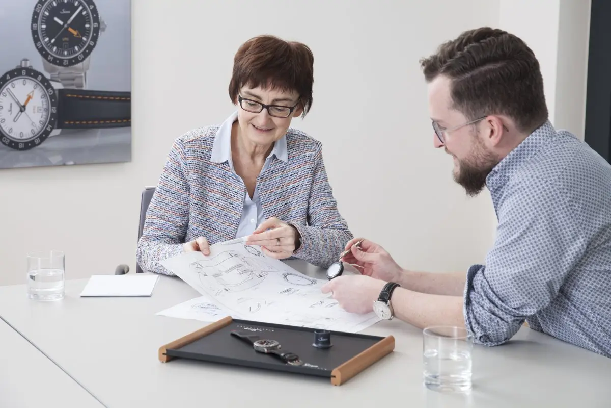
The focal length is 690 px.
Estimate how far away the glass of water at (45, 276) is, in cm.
178.2
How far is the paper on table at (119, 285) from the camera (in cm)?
188.8
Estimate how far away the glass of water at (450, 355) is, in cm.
122.6
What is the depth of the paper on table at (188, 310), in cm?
167.7
